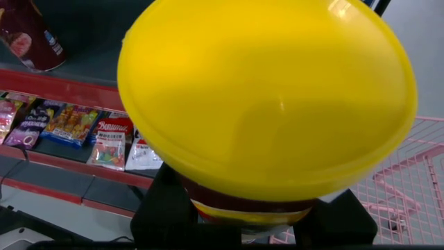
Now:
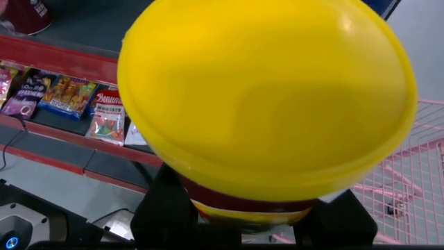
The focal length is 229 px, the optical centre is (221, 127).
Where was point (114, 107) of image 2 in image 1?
[115, 134]
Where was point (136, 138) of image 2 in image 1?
[137, 163]
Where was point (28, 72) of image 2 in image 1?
[32, 104]
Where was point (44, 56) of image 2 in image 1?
[57, 89]
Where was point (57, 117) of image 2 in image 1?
[59, 145]
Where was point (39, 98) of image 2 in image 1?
[42, 128]
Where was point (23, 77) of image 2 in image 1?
[27, 109]
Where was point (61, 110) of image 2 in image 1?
[63, 138]
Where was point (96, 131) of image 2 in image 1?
[97, 158]
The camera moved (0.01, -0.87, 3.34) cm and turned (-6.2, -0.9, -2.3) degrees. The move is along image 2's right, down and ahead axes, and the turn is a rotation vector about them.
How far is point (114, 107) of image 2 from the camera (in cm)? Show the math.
In image 1: (115, 134)
Lens distortion: small
With the camera's turn undone = (115, 134) rotated by (6.2, 0.9, 2.3) degrees = (119, 105)
Disparity in x = 119 − 114 = 5 px, too small to triangulate
Depth ≈ 69.0 cm
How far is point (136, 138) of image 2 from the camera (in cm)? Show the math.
In image 1: (137, 163)
Lens distortion: small
With the camera's turn undone = (137, 163) rotated by (6.2, 0.9, 2.3) degrees = (141, 135)
Disparity in x = 141 − 136 = 5 px, too small to triangulate
Depth ≈ 68.4 cm
